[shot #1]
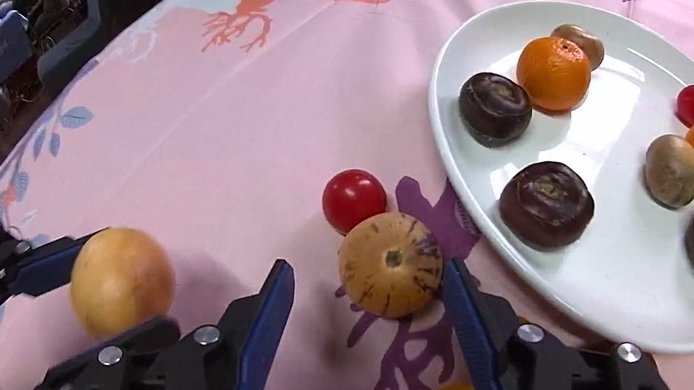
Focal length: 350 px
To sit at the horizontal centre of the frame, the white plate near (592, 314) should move left.
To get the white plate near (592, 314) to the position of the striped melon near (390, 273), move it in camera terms 0.071 meters to the left, 0.013 meters up and 0.025 meters forward.
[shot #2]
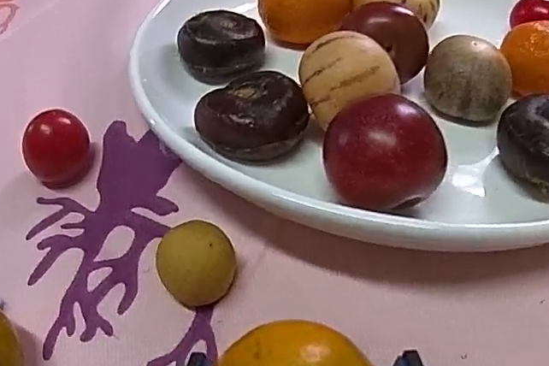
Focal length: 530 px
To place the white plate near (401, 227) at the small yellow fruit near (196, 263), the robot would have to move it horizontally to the left in the image.
